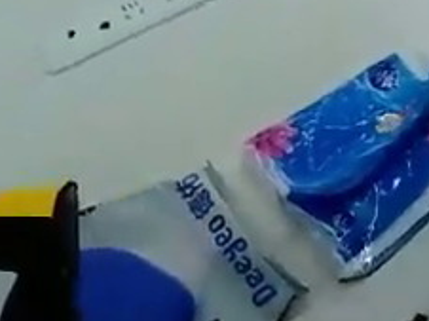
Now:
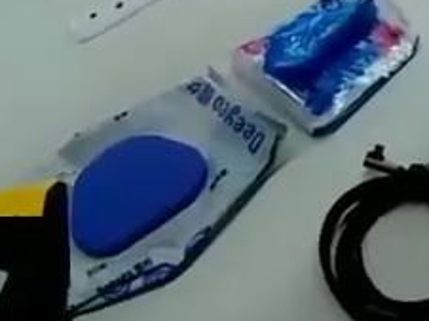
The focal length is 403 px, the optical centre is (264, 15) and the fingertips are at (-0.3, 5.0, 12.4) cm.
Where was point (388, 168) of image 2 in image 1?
out of view
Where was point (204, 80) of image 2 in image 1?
[200, 182]
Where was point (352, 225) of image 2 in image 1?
out of view
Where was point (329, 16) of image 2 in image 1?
[380, 99]
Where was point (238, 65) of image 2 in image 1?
[248, 164]
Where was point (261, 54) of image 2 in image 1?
[281, 160]
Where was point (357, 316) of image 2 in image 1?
out of view
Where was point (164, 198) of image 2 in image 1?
out of view
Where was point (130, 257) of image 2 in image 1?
out of view
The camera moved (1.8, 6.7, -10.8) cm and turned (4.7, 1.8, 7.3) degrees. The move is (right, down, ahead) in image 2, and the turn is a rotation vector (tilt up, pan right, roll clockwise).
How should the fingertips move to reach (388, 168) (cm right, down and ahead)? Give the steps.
In image 1: out of view, so can't triangulate
Depth ≈ 23.9 cm
Right of the camera ≈ 8.0 cm
Down from the camera ≈ 9.8 cm
From the fingertips = (right, down, depth) - fingertips = (8.0, 9.8, 23.9) - (-0.3, 5.0, 12.4) = (8.3, 4.8, 11.5) cm
Between the fingers? no
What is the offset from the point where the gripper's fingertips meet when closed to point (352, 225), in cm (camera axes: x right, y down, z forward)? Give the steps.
In image 1: out of view, so can't triangulate
Depth ≈ 21.5 cm
Right of the camera ≈ 5.3 cm
Down from the camera ≈ 12.6 cm
From the fingertips = (right, down, depth) - fingertips = (5.3, 12.6, 21.5) - (-0.3, 5.0, 12.4) = (5.6, 7.6, 9.1) cm
Between the fingers? no
